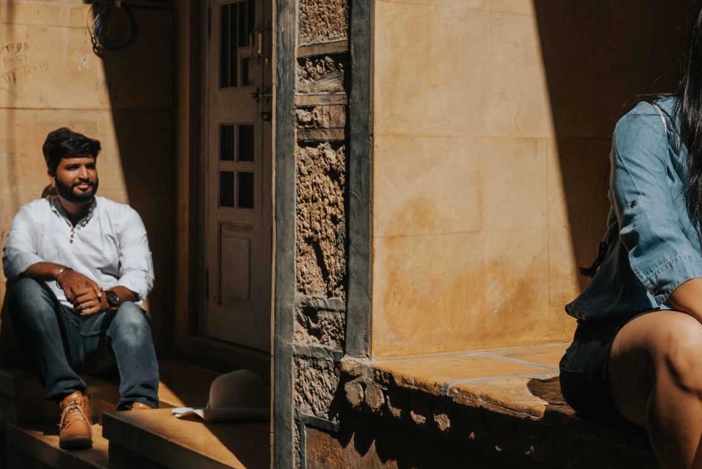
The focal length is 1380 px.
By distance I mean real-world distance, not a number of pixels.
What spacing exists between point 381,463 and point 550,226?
106 centimetres

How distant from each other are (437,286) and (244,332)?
131 inches

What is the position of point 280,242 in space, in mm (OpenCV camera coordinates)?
(-251, 27, 5010)

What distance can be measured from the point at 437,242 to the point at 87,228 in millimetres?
3145

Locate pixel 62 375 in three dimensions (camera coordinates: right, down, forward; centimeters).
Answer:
(-142, 70, 700)

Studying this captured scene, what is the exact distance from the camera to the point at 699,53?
10.6 feet

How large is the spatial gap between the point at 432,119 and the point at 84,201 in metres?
3.18

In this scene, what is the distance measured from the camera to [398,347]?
4.57 metres

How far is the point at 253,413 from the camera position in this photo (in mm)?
6069

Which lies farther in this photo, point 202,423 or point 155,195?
point 155,195

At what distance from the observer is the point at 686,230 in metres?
3.22

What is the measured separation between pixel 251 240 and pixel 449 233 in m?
3.21

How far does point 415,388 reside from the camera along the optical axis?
4205 mm

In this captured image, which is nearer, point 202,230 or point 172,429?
point 172,429

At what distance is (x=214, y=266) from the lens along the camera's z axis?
8156mm

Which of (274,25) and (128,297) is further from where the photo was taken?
(128,297)

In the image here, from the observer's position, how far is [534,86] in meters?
4.81

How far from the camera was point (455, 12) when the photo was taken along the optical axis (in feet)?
15.2

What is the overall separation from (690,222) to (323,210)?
1.79m

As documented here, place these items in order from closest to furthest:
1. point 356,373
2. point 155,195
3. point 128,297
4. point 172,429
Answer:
1. point 356,373
2. point 172,429
3. point 128,297
4. point 155,195

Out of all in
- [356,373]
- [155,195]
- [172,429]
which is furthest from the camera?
[155,195]

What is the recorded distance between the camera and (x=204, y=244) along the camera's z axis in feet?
27.2

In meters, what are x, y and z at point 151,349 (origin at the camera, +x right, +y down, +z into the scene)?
(-0.95, 0.55, 6.76)
